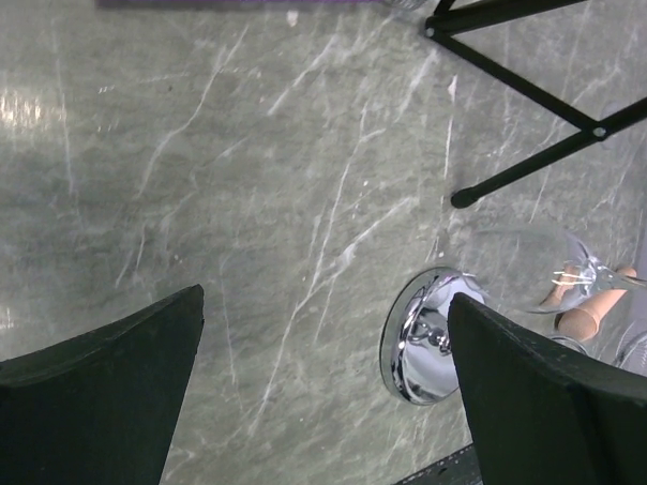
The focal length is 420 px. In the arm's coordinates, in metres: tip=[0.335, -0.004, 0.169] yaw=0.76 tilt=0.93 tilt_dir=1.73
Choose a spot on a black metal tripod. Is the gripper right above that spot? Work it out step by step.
Black metal tripod: pixel (506, 6)
Where the gripper would land: (188, 244)
Offset right in the image ≈ 0.197 m
Offset up in the image ≈ 0.164 m
Image right, in the arm's axes = (cos(yaw), sin(yaw)) = (cos(0.76), sin(0.76)) = (0.725, 0.689)
Image up, in the arm's axes = (-sin(yaw), cos(yaw)) = (-0.689, 0.725)
Move = offset right × image right + offset up × image up = 0.197 × (0.725, 0.689) + 0.164 × (-0.689, 0.725) = (0.030, 0.255) m
Goal = tip + move = (0.335, -0.004) + (0.030, 0.255) = (0.365, 0.251) m
Length of the move = √(0.030² + 0.255²) = 0.257 m
Lined up (within 0.02 m)? 0.257 ≥ 0.02, so no
